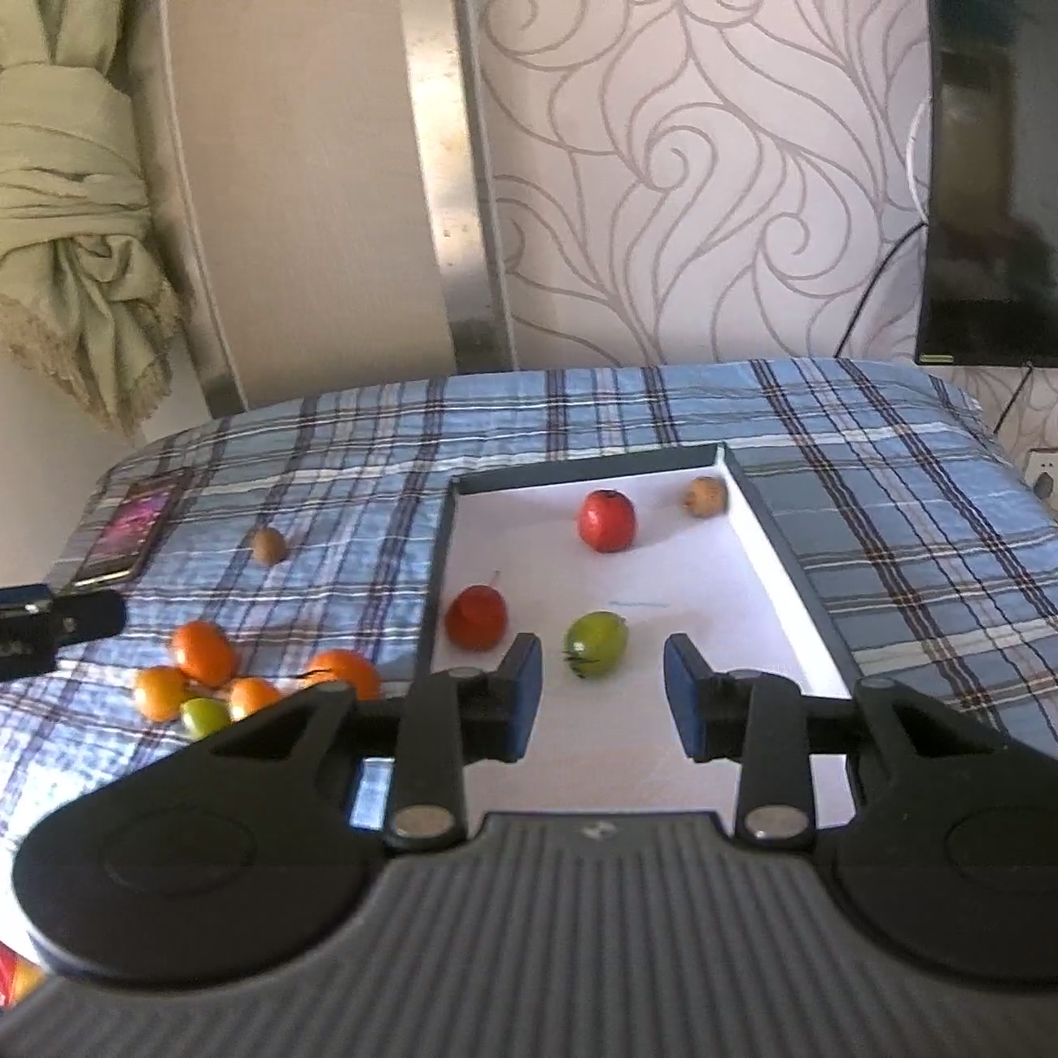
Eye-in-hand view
Question: The bigger orange near column 340, row 662 would end up on which side, right or left, if the picture were turned through 180°?
Answer: right

Question: From the camera's view, to catch the small green fruit near column 598, row 637 before it topples sideways into the bigger orange near column 340, row 662, put the support on its right or left side?
Answer: left

Question: If a laser pointer's dot moved from the brown fruit near column 268, row 545 to the red apple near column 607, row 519 on a screen displaying this picture, would it travel right or left?
Answer: right

Question: With the origin at the brown fruit near column 268, row 545 and x increasing to the left in the image, is the red apple's x coordinate positive or negative?
Answer: negative

